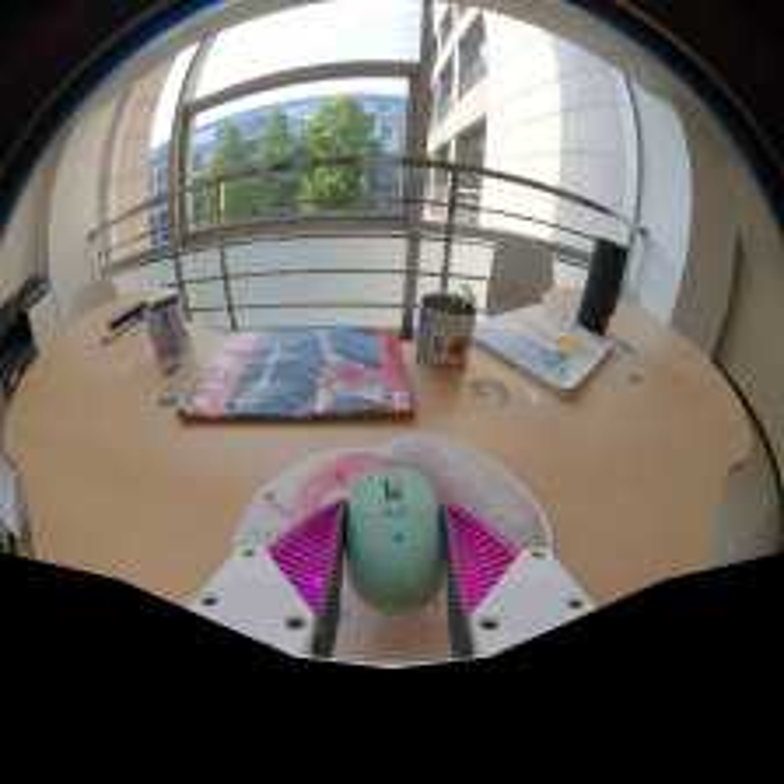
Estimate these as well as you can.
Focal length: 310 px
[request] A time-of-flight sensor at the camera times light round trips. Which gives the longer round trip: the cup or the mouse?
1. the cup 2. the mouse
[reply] 1
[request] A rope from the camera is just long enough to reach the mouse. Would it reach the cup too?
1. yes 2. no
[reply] 2
